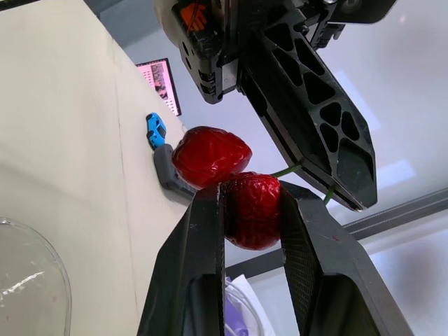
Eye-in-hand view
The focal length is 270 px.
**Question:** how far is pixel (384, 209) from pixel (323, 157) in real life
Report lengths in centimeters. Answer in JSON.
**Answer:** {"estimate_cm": 83.4}

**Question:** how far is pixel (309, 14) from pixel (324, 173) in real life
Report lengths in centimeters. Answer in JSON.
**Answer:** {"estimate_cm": 7.7}

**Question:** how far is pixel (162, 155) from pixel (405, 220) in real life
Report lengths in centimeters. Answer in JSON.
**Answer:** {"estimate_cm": 69.7}

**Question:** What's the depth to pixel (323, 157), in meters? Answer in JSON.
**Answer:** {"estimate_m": 0.090}

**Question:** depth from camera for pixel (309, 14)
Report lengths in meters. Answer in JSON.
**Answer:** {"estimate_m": 0.122}

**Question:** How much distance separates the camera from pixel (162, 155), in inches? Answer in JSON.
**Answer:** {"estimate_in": 20.9}

